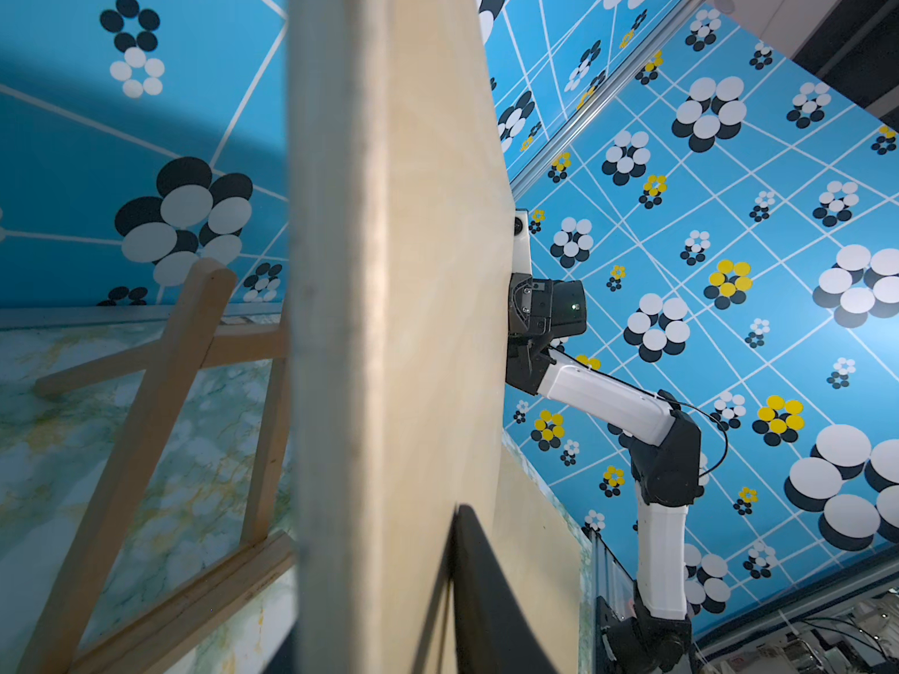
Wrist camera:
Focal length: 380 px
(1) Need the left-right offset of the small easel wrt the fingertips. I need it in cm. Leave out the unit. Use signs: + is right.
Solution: -16.6
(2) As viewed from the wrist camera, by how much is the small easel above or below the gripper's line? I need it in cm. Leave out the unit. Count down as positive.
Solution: +21.0
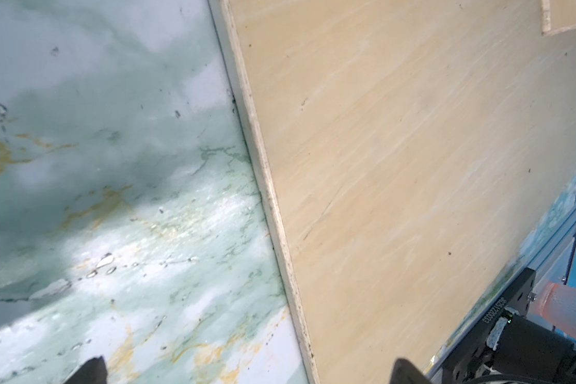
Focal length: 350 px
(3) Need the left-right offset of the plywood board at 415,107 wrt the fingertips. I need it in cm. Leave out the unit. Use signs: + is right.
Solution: +9.8
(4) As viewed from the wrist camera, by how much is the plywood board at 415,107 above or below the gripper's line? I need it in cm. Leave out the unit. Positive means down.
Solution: -3.5
